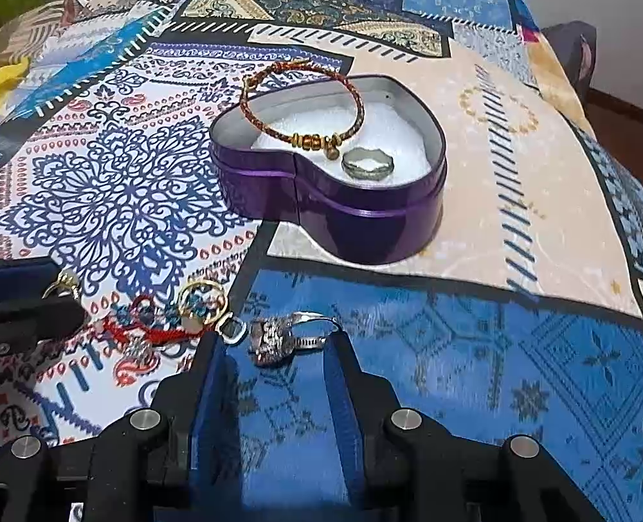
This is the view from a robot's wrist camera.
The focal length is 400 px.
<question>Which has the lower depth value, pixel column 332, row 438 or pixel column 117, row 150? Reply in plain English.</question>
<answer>Pretty sure it's pixel column 332, row 438.</answer>
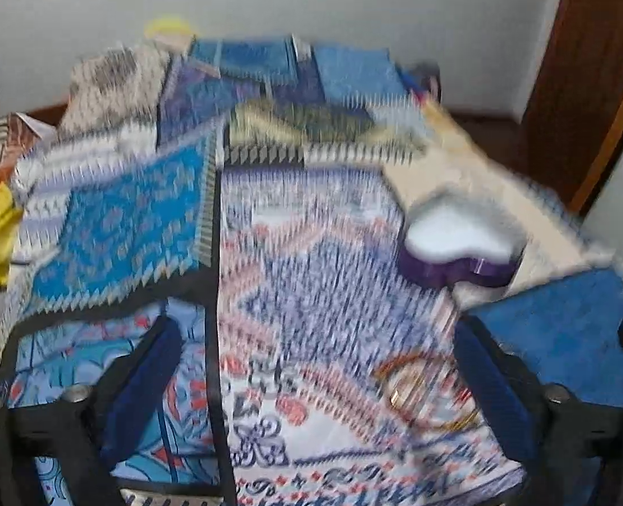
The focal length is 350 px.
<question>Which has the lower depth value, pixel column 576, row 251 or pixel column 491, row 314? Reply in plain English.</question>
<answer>Pretty sure it's pixel column 491, row 314.</answer>
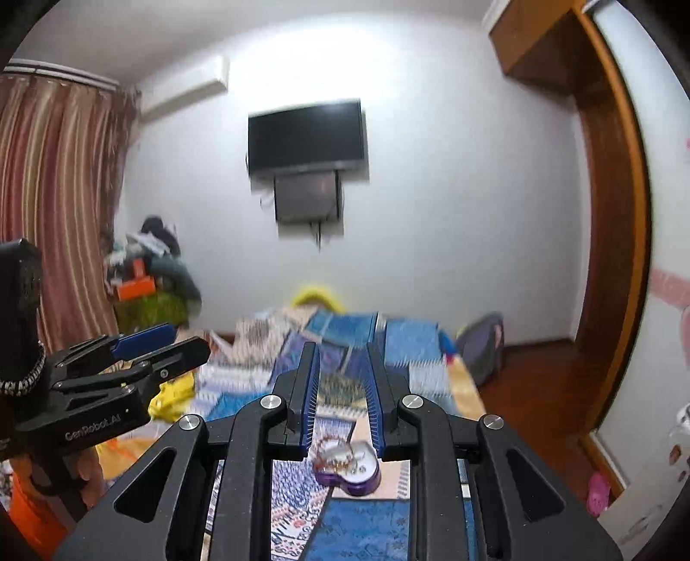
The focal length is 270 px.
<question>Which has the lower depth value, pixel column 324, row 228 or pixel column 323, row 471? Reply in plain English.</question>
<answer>Pretty sure it's pixel column 323, row 471.</answer>
